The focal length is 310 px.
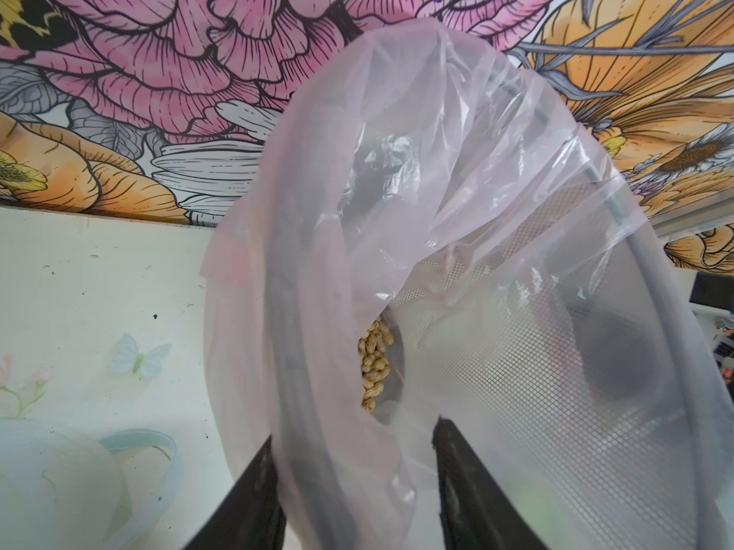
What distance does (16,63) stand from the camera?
164mm

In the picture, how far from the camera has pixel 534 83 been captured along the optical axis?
0.565ft

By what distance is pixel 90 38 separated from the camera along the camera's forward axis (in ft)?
0.52

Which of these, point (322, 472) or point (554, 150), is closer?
point (322, 472)

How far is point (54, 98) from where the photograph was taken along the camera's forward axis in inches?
7.31

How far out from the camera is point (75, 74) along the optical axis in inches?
6.83

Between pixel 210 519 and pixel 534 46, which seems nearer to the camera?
pixel 210 519

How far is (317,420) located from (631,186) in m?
0.52

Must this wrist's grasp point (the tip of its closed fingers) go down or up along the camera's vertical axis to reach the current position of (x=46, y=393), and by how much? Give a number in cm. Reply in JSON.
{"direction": "down", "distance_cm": 4.0}

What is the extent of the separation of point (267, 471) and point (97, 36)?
8.47 inches

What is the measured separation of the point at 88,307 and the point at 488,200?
34.2 centimetres

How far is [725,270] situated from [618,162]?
13.00 inches

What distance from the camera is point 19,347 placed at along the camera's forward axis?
0.24 m

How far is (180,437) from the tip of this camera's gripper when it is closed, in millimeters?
266

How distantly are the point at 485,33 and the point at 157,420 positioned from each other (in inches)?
14.86

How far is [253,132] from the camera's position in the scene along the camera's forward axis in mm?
233

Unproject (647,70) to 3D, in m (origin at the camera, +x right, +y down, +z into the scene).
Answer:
(0.213, -0.146, 0.231)

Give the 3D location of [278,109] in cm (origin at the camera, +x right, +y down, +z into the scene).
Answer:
(-6.3, -11.1, 21.7)

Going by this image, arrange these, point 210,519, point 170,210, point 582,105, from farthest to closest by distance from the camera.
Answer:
point 170,210 → point 582,105 → point 210,519

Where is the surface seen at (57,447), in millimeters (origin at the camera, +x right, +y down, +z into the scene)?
(-239, 125, 241)

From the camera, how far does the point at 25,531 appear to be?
0.22 metres

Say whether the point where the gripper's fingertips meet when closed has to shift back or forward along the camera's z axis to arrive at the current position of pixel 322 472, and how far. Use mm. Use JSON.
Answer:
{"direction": "back", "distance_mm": 28}

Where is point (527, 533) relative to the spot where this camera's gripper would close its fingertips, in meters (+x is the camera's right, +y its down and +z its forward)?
(0.030, -0.003, -0.038)

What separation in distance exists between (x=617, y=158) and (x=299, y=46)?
1.175 feet

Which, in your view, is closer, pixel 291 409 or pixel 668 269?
pixel 291 409

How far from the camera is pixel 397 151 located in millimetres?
156

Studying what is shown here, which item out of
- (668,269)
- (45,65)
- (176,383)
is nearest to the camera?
(45,65)
